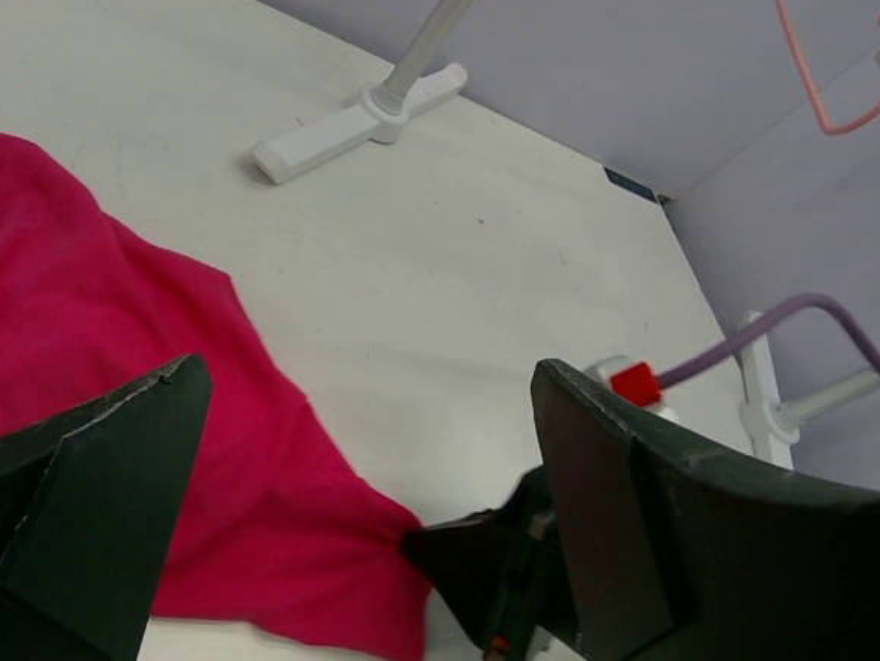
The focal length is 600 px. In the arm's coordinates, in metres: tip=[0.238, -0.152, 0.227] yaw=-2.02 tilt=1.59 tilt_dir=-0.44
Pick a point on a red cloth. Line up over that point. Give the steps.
Red cloth: at (49, 306)
Where the gripper would land: (146, 578)
Offset right in the picture ≈ -0.089 m
Offset up in the picture ≈ 0.117 m
Picture right, in the arm's axes = (cos(yaw), sin(yaw)) = (cos(-2.02), sin(-2.02)) = (-0.434, -0.901)
Picture up, in the arm's axes = (-sin(yaw), cos(yaw)) = (0.901, -0.434)
Move = offset right × picture right + offset up × picture up = -0.089 × (-0.434, -0.901) + 0.117 × (0.901, -0.434) = (0.144, 0.029) m
Target = tip + move = (0.238, -0.152) + (0.144, 0.029) = (0.382, -0.123) m
Length of the move = √(0.144² + 0.029²) = 0.147 m
Lined up before moving (within 0.02 m)? 0.147 ≥ 0.02, so no
